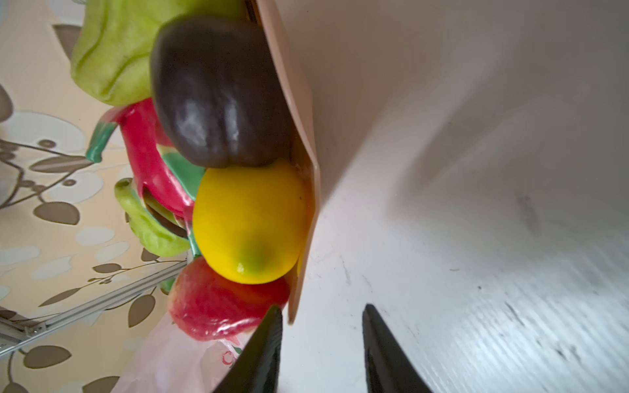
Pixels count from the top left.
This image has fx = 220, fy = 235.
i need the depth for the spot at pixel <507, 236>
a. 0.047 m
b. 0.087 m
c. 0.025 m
b
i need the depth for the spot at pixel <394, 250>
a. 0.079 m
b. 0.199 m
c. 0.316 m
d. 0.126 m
d
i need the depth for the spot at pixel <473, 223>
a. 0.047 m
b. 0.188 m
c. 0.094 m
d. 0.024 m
c
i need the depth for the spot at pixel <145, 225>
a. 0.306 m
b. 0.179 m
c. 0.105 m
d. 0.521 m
b
